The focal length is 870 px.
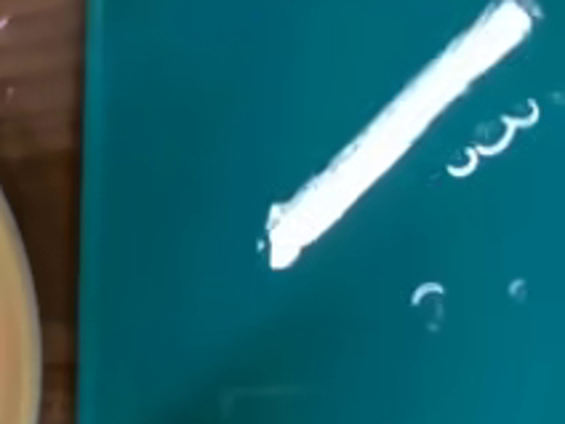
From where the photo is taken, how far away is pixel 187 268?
0.758 ft

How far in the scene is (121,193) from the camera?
0.739 ft

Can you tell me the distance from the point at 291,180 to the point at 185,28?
50mm

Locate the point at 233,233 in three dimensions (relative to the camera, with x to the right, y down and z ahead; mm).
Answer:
(-13, 5, 232)

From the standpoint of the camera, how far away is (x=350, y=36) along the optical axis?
9.19 inches

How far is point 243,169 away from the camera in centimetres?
23.2

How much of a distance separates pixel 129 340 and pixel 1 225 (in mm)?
45

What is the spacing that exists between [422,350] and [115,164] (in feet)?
0.32

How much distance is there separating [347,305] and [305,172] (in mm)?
38

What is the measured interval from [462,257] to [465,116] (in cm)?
3.9

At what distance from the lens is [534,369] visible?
240mm

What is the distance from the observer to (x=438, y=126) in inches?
9.30

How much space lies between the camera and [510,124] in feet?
0.78

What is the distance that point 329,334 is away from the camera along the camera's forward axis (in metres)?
0.23

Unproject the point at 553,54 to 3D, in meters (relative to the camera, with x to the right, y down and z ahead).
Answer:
(0.075, -0.044, 0.238)

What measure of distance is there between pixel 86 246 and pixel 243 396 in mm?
58

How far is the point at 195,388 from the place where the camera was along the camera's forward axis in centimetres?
23.2

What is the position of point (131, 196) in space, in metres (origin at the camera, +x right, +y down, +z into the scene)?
(-0.039, -0.004, 0.227)
